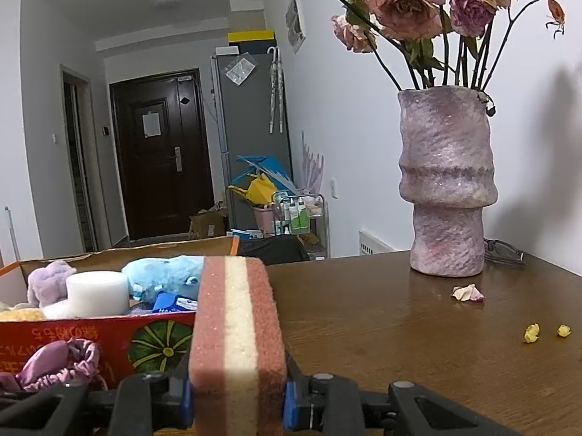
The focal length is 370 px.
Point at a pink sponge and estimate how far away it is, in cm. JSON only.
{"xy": [238, 372], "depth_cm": 10.5}
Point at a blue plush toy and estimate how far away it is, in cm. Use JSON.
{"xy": [177, 274], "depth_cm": 32.2}
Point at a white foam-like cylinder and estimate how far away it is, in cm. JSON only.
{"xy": [94, 293], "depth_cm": 31.4}
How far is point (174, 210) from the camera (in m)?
4.784
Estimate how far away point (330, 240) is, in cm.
198.0
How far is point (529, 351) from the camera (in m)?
0.243
